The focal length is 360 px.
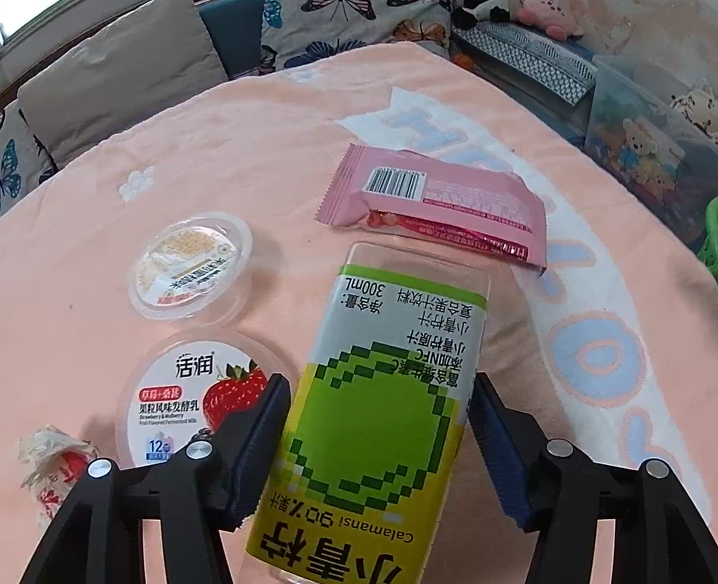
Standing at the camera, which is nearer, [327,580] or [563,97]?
[327,580]

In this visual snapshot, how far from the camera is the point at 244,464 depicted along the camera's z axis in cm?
7.4

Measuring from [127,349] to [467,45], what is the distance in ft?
4.144

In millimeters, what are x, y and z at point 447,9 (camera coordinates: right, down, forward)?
(275, -912, 869)

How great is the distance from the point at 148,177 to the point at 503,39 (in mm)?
1071

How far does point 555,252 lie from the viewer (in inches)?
7.35

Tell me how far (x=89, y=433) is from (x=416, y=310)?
18.3 centimetres

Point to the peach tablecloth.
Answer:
[261,149]

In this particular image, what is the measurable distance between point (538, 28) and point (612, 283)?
1.066 meters

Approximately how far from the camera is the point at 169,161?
10.61 inches

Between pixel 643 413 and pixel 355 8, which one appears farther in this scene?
pixel 355 8

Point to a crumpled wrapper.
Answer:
(57,461)

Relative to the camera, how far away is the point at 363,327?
10.8 cm

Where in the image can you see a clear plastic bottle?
[383, 418]

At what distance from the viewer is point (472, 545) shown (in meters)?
0.111

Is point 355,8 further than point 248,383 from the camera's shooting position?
Yes

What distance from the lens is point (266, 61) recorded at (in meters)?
0.857

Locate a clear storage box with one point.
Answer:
(663, 137)

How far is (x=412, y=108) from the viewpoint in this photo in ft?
0.934

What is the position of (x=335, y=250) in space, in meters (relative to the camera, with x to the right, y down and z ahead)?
(-0.013, -0.023, 0.197)

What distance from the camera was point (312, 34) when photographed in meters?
0.805

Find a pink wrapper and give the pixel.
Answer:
[436,210]
